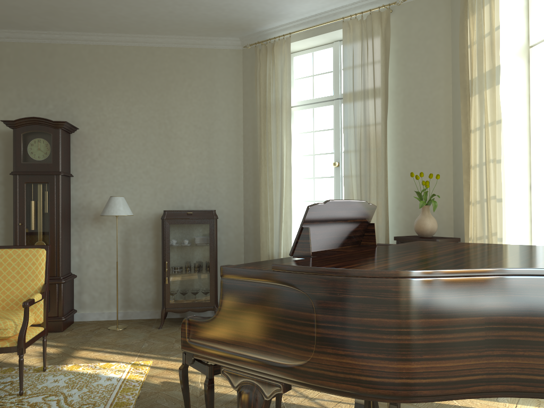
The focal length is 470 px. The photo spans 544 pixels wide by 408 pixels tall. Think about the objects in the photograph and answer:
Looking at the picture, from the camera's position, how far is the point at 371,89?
4864mm

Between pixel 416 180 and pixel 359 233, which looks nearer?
pixel 359 233

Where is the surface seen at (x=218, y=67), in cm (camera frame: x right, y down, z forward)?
(-70, -178, 616)

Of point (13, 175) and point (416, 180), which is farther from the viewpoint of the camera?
point (13, 175)

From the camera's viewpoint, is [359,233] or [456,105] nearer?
[359,233]

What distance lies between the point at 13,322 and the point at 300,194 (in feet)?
11.5

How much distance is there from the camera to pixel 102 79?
5987mm

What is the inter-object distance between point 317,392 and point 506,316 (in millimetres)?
2238

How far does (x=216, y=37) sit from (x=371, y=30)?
214cm

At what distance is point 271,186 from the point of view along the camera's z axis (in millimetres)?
5715

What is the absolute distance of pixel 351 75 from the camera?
506cm

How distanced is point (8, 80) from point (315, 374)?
5.80 metres

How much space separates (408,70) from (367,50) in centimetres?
47

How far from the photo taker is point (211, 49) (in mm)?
6151

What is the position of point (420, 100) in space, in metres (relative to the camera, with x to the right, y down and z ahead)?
(1.49, -1.04, 4.72)

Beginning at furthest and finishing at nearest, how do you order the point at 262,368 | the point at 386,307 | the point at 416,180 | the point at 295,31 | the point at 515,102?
the point at 295,31
the point at 416,180
the point at 515,102
the point at 262,368
the point at 386,307

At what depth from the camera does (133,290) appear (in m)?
6.00

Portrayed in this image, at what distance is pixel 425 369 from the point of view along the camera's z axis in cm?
159

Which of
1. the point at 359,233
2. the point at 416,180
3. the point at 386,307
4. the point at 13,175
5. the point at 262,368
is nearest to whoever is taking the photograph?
the point at 386,307

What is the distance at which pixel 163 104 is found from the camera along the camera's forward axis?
239 inches

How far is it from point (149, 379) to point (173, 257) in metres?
1.84

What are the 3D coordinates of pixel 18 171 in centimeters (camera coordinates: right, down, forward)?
(-289, -37, 537)

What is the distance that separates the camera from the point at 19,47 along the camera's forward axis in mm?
5869
